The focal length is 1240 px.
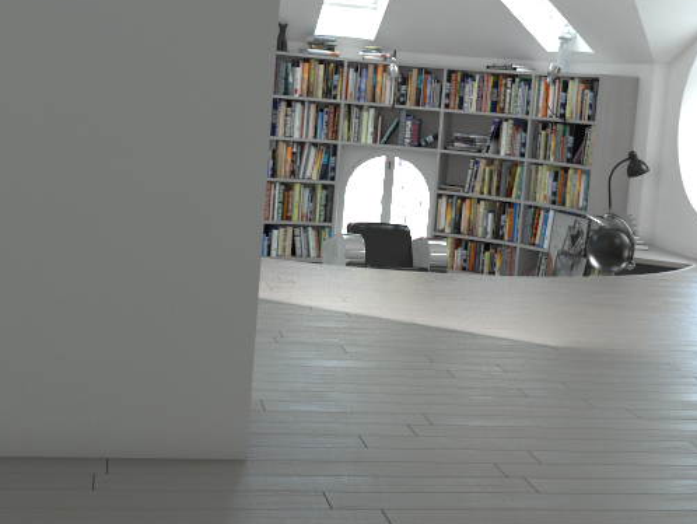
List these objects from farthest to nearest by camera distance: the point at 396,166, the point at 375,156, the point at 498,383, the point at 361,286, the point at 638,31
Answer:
the point at 396,166 → the point at 375,156 → the point at 638,31 → the point at 361,286 → the point at 498,383

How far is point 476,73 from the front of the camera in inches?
457

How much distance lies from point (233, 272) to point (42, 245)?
0.49m

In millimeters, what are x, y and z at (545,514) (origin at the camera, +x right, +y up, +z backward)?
(490, -628, -3094)

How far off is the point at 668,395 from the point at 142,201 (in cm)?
224

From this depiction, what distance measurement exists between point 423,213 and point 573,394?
32801 millimetres

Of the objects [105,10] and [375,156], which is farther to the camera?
[375,156]

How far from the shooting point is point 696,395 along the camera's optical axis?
180 inches

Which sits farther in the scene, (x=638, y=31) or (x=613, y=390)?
(x=638, y=31)

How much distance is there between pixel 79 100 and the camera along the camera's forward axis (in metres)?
3.17

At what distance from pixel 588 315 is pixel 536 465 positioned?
2800 mm

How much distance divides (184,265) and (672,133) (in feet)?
23.8

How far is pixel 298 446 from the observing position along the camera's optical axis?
3547 millimetres

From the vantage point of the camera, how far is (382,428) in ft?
12.5

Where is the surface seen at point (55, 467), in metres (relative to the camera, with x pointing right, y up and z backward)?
(-0.74, -0.52, -3.21)

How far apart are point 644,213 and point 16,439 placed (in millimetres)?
7562

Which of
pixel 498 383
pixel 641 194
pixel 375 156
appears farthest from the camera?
pixel 375 156

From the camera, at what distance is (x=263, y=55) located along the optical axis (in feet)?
10.6

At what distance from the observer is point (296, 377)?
440 centimetres

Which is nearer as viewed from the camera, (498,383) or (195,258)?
(195,258)

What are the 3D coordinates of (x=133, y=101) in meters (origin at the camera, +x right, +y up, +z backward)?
(-0.55, 0.41, -3.20)

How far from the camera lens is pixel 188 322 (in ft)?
10.8

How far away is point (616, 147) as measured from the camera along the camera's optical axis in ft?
33.5
